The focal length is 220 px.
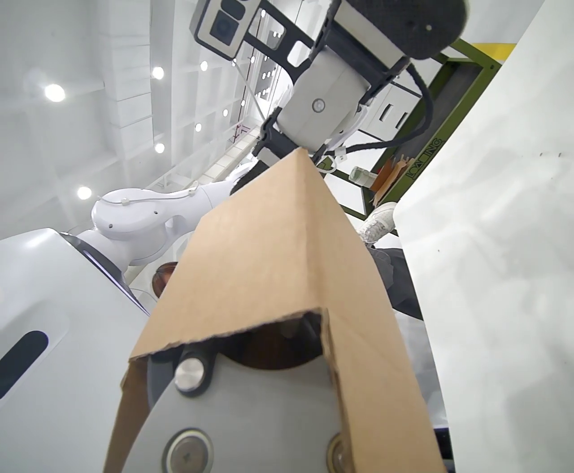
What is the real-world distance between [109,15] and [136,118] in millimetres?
1429

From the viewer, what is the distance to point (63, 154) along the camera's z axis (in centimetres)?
310.0

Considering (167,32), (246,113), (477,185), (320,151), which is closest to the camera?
(320,151)

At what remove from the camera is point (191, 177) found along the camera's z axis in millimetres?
5070

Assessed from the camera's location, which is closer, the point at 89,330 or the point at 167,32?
the point at 89,330

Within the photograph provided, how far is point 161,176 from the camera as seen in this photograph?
14.648ft

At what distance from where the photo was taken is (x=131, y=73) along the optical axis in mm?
3250

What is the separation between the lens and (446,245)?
31.8cm

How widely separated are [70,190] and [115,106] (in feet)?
5.123

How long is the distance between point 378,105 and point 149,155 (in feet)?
13.812

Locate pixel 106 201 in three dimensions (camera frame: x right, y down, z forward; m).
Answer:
(-0.300, -0.040, 0.364)

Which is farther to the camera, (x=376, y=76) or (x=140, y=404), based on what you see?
(x=376, y=76)

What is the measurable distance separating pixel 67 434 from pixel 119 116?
4.436m

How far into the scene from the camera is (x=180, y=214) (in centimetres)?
40.6

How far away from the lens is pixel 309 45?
0.184 m

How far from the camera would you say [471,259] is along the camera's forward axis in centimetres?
26.8

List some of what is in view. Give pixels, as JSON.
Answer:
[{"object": "carton", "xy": [278, 250]}]

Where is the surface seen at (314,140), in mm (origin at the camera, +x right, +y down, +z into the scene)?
(25, -60, 154)
